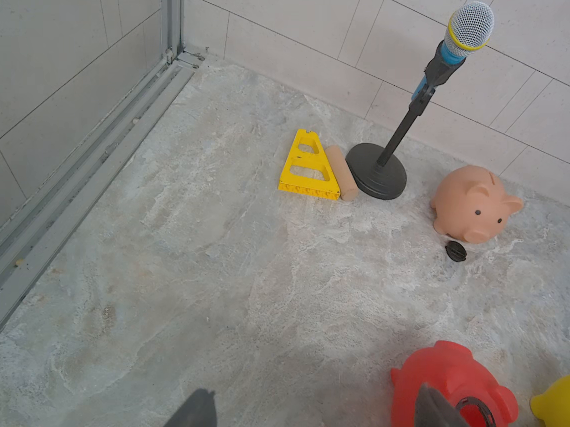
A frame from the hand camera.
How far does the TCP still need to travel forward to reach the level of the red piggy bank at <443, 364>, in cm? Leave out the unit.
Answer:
15.9
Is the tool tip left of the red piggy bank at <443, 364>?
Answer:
Yes
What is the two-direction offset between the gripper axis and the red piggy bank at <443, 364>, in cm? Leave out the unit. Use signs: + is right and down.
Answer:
(12.1, 18.1)
